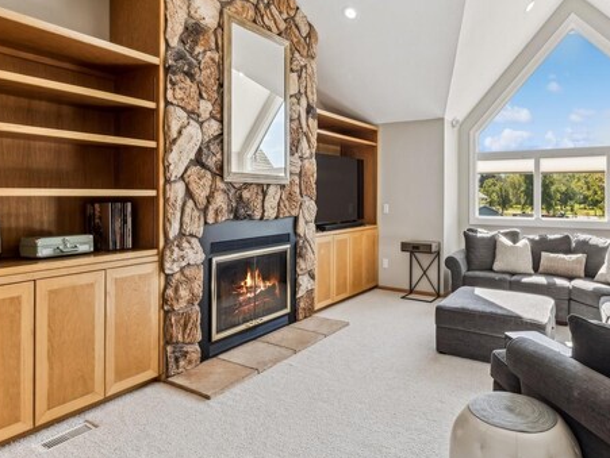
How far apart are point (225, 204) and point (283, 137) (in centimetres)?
99

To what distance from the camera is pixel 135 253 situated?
3005 mm

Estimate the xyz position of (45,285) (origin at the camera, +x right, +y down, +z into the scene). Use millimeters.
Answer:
(-1445, 315, 2582)

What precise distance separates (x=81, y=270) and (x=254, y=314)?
166cm

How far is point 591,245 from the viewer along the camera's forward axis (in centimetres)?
459

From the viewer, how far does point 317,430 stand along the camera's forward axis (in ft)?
8.20

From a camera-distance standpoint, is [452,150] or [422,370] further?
[452,150]

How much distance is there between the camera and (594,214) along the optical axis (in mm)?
5094

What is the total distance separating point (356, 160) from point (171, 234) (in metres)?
3.19

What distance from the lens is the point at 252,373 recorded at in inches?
128

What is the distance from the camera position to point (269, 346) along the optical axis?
3.80m

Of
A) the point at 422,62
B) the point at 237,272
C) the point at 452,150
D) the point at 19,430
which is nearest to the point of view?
the point at 19,430

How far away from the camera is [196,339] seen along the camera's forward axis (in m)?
3.41

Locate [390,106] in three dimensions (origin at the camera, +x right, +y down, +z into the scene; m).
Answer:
(1.12, -1.61, 5.40)

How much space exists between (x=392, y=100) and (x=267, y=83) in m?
2.01

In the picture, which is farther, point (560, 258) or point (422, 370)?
point (560, 258)

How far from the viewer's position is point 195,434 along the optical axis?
2.52 meters

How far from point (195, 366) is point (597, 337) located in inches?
108

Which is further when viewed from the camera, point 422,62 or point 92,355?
point 422,62

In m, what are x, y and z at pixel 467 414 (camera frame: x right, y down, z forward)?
(0.67, 0.76, 1.71)

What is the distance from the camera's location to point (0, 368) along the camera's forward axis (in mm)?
2434

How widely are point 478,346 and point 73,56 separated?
366 cm

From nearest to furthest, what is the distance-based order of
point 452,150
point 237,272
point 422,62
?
point 237,272 → point 422,62 → point 452,150
